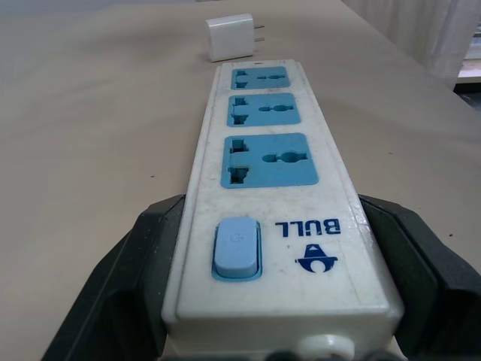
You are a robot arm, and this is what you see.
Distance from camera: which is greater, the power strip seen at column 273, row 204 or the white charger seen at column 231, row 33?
Looks like the white charger.
